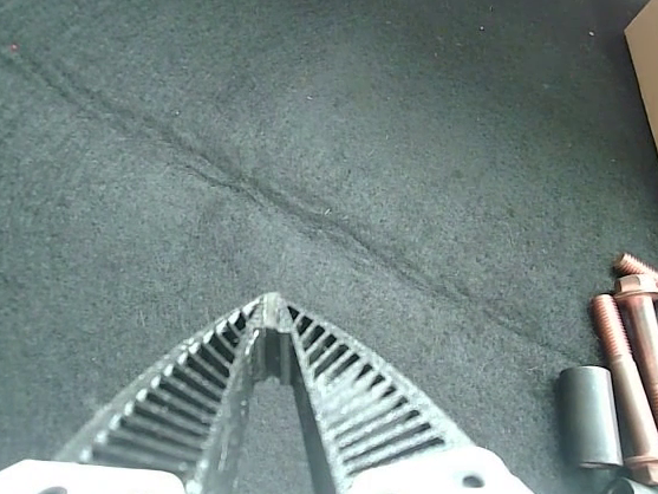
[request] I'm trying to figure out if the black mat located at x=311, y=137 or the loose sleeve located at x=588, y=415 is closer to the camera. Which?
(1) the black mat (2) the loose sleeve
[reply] 2
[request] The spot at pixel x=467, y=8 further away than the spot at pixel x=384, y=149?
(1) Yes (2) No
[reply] 1
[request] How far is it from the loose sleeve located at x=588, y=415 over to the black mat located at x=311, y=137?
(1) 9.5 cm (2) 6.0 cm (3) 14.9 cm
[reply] 3
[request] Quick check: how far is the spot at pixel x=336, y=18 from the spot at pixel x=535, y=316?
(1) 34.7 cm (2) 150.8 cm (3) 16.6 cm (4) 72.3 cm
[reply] 3
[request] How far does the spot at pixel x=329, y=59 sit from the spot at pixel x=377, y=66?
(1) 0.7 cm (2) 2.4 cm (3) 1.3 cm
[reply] 2
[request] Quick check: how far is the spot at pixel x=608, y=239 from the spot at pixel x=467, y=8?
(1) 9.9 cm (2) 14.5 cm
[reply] 2
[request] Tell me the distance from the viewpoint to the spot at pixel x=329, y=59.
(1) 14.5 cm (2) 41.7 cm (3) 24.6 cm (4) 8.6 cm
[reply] 3
